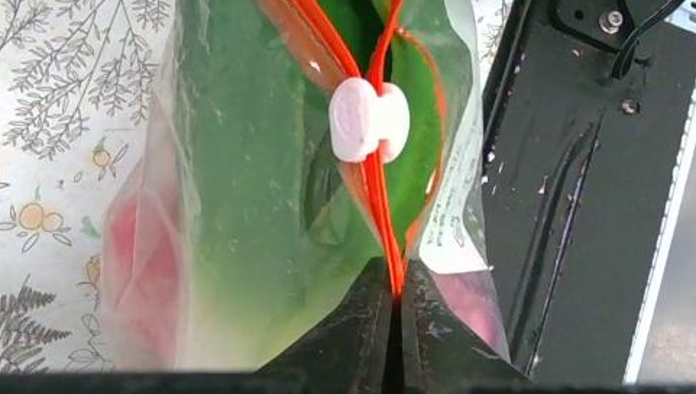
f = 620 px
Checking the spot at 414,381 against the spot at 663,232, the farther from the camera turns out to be the spot at 663,232.
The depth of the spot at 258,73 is 132 millimetres.
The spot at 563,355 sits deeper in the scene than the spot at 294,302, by 200 millimetres.
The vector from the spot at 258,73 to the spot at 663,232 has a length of 320 millimetres.
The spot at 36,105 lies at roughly 325 millimetres from the camera.
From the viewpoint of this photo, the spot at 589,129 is 366 millimetres away.
